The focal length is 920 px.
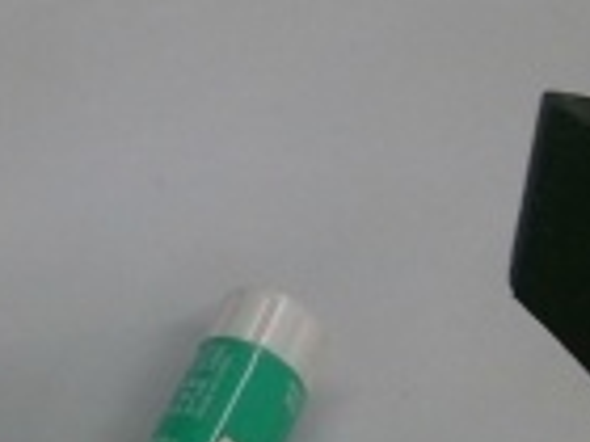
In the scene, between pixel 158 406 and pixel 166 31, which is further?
pixel 166 31

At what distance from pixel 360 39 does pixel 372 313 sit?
0.100 m

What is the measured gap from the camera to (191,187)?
0.247 metres

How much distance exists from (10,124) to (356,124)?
10.0cm

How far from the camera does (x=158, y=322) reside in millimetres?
221

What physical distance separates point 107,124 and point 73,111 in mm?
10

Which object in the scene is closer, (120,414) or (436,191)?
(120,414)

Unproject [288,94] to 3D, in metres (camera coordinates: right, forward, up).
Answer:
(-0.003, 0.276, 0.038)

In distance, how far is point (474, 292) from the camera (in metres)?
0.250

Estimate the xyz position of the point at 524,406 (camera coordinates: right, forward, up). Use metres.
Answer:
(0.051, 0.235, -0.043)

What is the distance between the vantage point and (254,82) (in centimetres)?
27.6

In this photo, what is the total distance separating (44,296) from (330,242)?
0.077 m

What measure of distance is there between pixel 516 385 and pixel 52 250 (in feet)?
0.380

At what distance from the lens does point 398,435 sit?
221 mm

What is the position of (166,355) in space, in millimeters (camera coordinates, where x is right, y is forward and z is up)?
(-31, 216, -31)

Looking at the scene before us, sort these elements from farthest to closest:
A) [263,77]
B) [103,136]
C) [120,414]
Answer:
1. [263,77]
2. [103,136]
3. [120,414]

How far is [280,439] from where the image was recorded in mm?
193

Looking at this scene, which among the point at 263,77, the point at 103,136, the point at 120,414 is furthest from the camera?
the point at 263,77

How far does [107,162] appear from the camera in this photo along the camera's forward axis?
245mm

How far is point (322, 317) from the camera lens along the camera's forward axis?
0.768ft

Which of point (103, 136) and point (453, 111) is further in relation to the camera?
point (453, 111)

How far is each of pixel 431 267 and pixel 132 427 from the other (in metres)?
0.091

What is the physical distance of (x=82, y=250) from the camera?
0.226 metres
